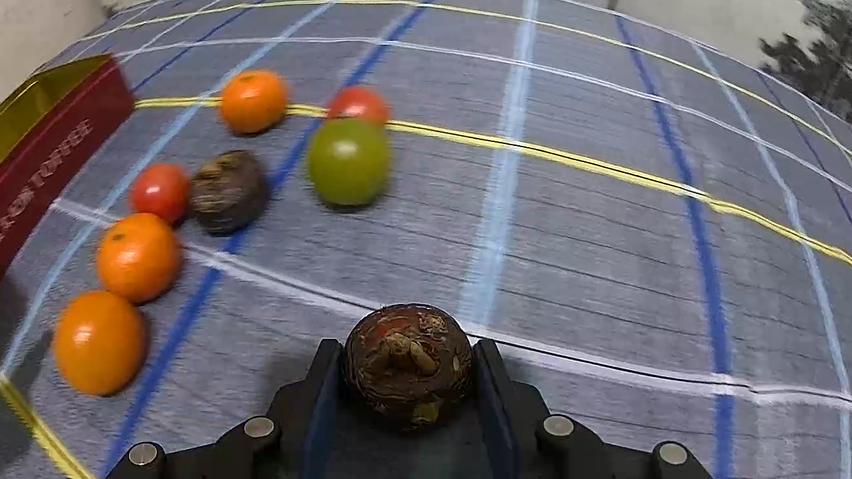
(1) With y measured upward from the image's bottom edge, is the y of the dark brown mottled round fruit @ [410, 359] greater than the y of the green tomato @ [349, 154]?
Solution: no
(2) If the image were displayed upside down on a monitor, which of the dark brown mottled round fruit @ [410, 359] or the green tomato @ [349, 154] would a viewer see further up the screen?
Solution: the dark brown mottled round fruit
